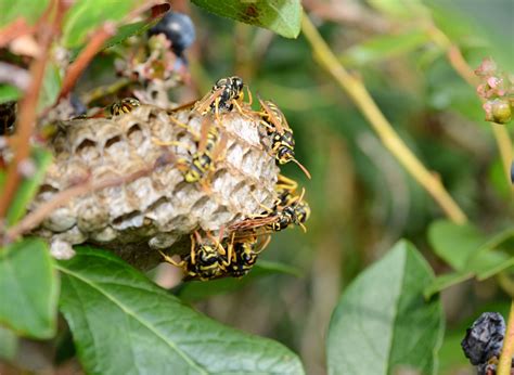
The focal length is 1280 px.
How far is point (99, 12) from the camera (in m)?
0.225
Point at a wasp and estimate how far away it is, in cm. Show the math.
Pixel: (279, 134)
Edges: (259, 98), (309, 178)
Apparent size = √((309 − 259)² + (178 − 98)²) = 94 px
True size ≈ 2.0 cm
Distance from the camera = focal length × true size / apparent size = 1280 × 2.0 / 94 = 27.2 cm
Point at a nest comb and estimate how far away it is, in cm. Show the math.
Pixel: (155, 190)
Edges: (34, 201), (274, 166)
Apparent size = √((274 − 34)² + (201 − 166)²) = 243 px
True size ≈ 4.7 cm
Distance from the camera = focal length × true size / apparent size = 1280 × 4.7 / 243 = 24.8 cm
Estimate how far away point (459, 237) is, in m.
0.391
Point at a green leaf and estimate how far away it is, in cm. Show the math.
Pixel: (231, 283)
Edges: (177, 295), (296, 269)
Apparent size = √((296 − 177)² + (295 − 269)²) = 122 px
True size ≈ 3.0 cm
Distance from the camera = focal length × true size / apparent size = 1280 × 3.0 / 122 = 31.5 cm
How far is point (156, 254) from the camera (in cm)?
26.3
